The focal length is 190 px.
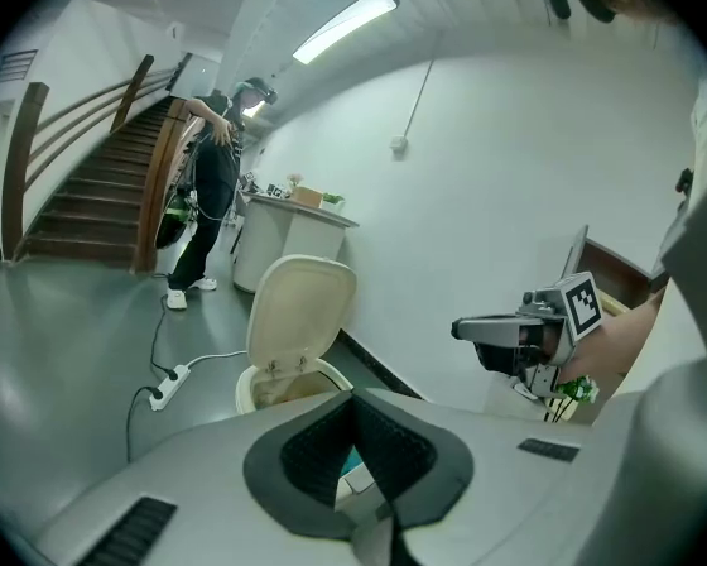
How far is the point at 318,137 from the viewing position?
1.829 metres

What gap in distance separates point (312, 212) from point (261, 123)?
4.247 m

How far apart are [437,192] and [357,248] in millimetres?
611

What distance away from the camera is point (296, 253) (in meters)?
0.980

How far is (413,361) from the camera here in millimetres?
953

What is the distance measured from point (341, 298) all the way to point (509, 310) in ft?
2.426

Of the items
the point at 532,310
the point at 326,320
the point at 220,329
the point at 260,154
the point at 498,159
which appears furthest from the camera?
the point at 260,154

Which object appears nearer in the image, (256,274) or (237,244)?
(256,274)

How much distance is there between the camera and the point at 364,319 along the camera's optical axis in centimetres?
121.1

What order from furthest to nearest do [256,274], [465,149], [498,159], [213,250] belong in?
[213,250] → [256,274] → [465,149] → [498,159]

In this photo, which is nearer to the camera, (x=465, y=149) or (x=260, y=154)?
(x=465, y=149)

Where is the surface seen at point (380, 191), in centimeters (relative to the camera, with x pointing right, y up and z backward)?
(17.7, 60.4, -118.3)

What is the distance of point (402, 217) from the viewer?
106.3 cm

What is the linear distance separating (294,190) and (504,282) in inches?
45.58

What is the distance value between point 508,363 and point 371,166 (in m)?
1.413

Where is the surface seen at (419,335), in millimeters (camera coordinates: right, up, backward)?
(347, -274, -944)

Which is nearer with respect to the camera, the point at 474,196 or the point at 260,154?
the point at 474,196

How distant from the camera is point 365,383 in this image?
100.0cm

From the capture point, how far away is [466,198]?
2.660ft

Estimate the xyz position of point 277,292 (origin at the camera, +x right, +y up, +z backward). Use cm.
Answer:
(-12.1, -1.5, -29.0)

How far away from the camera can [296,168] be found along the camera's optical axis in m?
2.111

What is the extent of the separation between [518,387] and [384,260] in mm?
904

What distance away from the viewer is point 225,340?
35.12 inches
